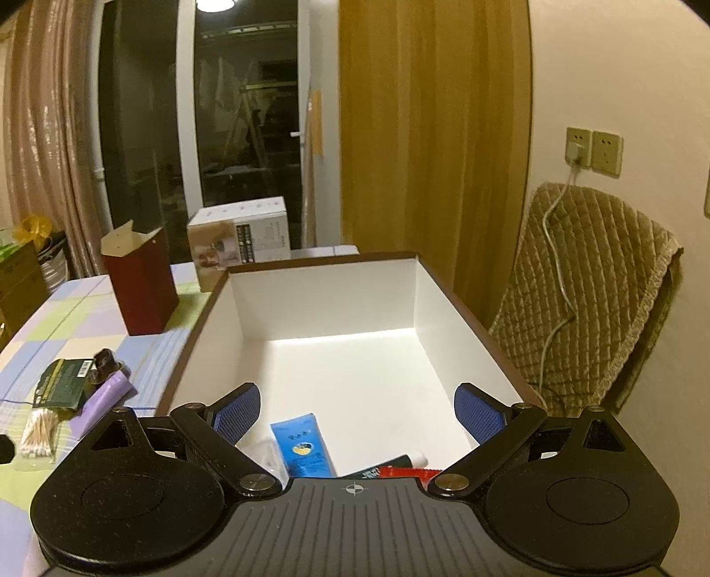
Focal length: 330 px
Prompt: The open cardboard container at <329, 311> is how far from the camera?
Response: 17.4 inches

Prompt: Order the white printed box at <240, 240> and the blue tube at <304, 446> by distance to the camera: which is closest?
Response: The blue tube

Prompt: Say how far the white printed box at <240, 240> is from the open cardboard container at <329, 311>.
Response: 9.5 inches

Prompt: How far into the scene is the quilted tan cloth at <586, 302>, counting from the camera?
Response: 21.8 inches

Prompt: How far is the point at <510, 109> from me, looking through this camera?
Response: 26.6 inches

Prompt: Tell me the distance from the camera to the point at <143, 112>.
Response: 52.1 inches

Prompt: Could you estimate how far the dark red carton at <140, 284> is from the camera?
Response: 16.9 inches

